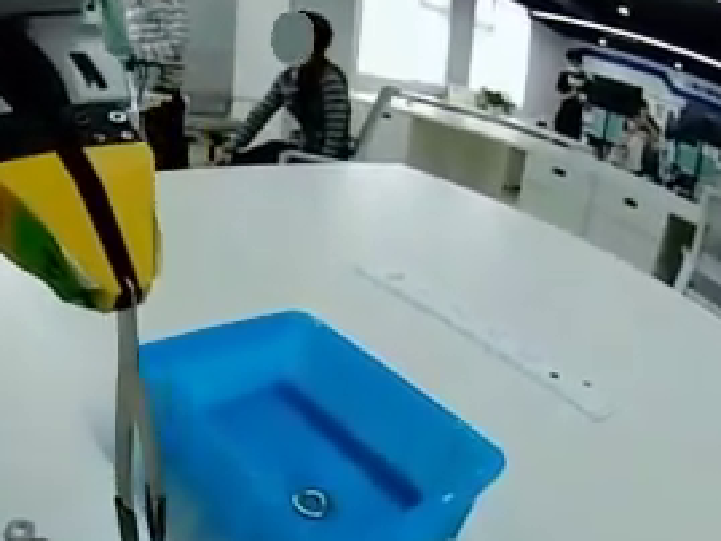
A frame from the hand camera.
So is point (x=210, y=378) further from the camera than 40 centimetres, would you say?
no
Give the depth of point (x=532, y=344) relative to the camera.
I'd estimate 52.6 centimetres.
Measure the straight-line distance from point (x=532, y=344) to point (x=518, y=46).
Best guess: 691.4 centimetres.
From the camera's point of view, is point (x=518, y=46) or point (x=6, y=341) farther away?
My answer is point (x=518, y=46).
Measure the straight-line distance from point (x=6, y=341) to point (x=210, y=378).
Approximately 16.9 centimetres.
Which lies at the greater depth: point (x=564, y=175) or point (x=154, y=9)?
It would be point (x=564, y=175).
Estimate depth: point (x=339, y=258).
Around 63.0 centimetres.
